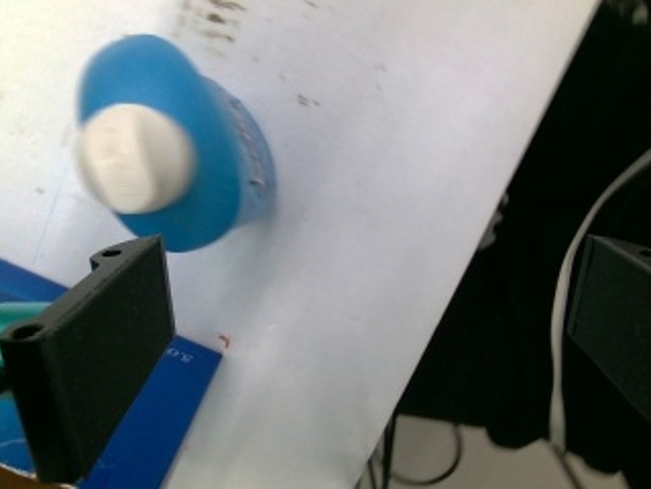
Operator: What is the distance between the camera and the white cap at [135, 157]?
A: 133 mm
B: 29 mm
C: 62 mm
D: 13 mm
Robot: A
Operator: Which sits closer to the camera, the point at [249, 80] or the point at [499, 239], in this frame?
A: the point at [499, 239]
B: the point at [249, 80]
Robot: B
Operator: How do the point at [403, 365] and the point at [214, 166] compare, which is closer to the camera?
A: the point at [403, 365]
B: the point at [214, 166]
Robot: B
